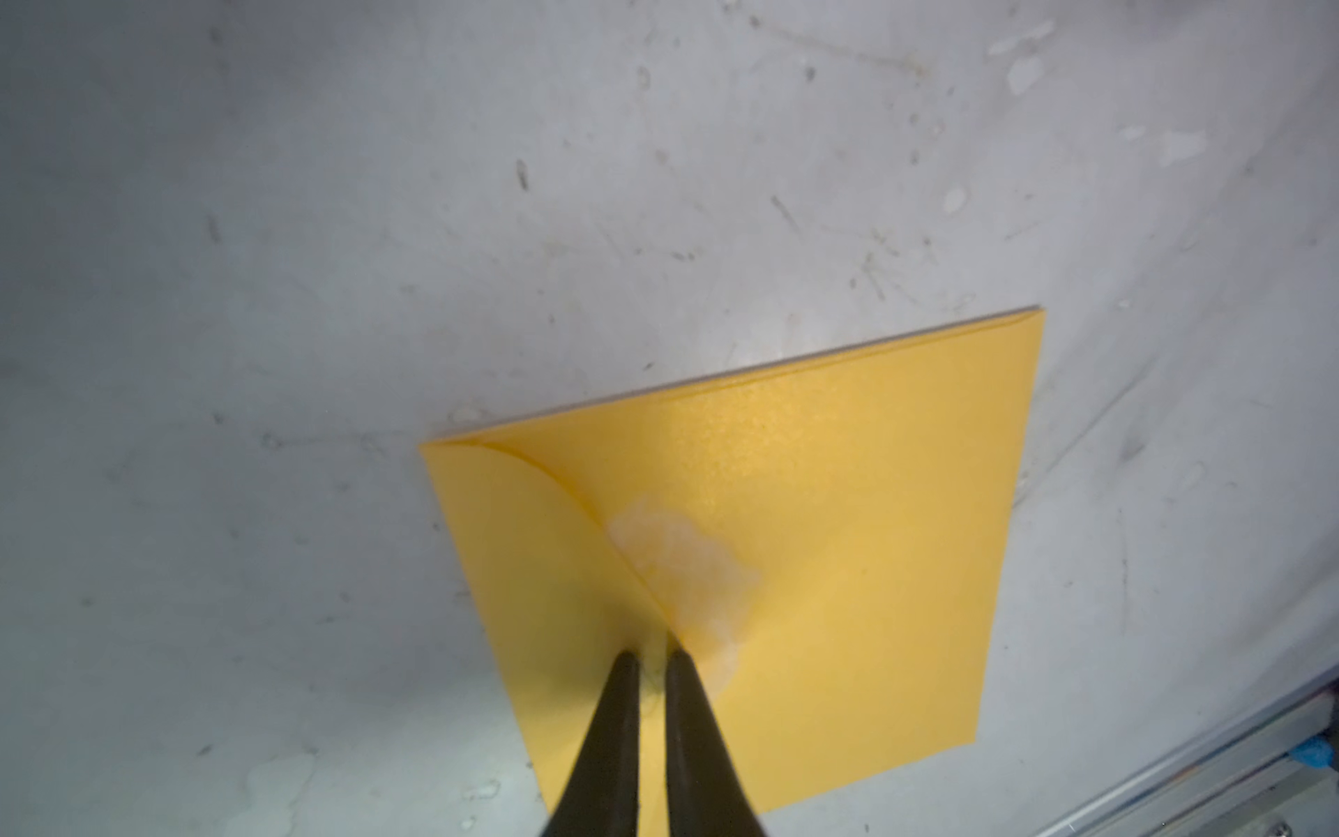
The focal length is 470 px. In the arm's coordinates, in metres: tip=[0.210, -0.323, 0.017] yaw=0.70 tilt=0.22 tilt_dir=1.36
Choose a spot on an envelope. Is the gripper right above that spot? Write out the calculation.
Envelope: pixel (870, 507)
Where the gripper would land: (656, 668)
Offset right in the image ~ 0.043 m
Offset up in the image ~ 0.031 m
Image right, in the arm's axes = (cos(yaw), sin(yaw)) = (cos(0.70), sin(0.70)) = (0.765, 0.644)
Image up, in the arm's axes = (-sin(yaw), cos(yaw)) = (-0.644, 0.765)
Move = offset right * image right + offset up * image up = 0.043 * (0.765, 0.644) + 0.031 * (-0.644, 0.765) = (0.013, 0.051) m
Target = tip + move = (0.210, -0.323) + (0.013, 0.051) = (0.223, -0.272) m
Length of the move = sqrt(0.013**2 + 0.051**2) = 0.053 m
Lined up (within 0.02 m)? 0.053 >= 0.02, so no
